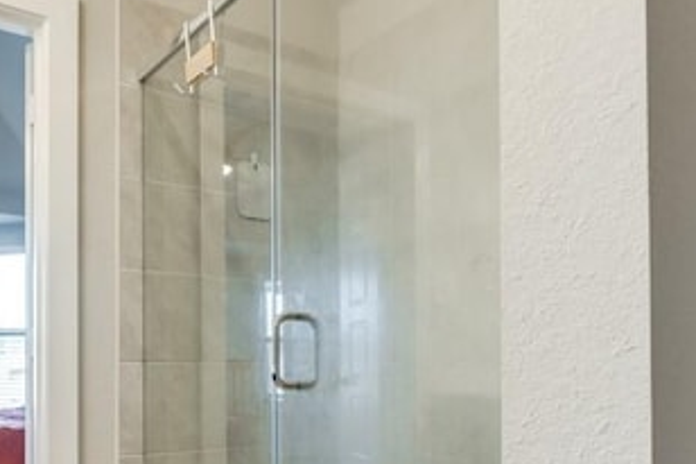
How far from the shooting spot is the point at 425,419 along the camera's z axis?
1.98m

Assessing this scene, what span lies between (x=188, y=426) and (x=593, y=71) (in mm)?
1835

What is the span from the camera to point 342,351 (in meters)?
2.01

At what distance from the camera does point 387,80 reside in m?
2.28

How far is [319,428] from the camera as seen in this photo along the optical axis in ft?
6.57

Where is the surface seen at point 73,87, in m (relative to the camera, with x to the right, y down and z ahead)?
(-0.86, -0.45, 2.06)

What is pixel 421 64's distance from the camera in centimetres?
219

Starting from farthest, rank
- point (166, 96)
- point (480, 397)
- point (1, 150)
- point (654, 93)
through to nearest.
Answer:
point (1, 150)
point (166, 96)
point (480, 397)
point (654, 93)

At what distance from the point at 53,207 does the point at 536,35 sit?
5.36ft

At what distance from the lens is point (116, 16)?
220cm

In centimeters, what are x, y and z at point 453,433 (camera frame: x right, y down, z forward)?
(30, 59, 194)

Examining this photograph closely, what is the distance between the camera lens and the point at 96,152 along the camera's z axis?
210 centimetres

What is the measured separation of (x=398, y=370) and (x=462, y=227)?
460 millimetres

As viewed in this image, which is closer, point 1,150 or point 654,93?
point 654,93

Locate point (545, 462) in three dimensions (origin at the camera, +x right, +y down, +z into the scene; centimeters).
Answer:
(21, 25, 71)

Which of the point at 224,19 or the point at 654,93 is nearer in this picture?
the point at 654,93

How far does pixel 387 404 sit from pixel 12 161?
14.2ft

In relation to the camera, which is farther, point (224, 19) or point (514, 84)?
point (224, 19)

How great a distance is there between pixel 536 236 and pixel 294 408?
1.39 meters

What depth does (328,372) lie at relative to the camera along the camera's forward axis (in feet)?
6.54

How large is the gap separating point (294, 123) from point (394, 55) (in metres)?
0.39

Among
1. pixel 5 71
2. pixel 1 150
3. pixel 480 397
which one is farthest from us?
pixel 1 150

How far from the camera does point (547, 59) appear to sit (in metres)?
0.76
